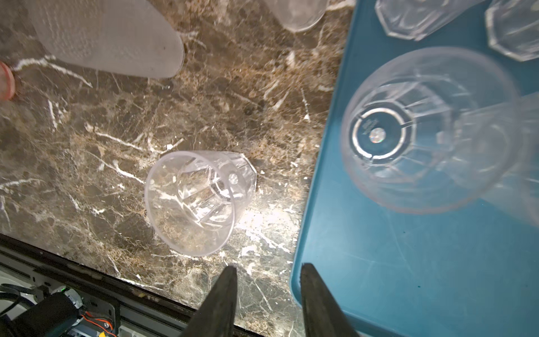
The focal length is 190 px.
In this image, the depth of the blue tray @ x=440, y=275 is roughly 19.6 cm.
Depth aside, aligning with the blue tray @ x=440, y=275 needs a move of 17.9 cm to the right and 9.4 cm down.
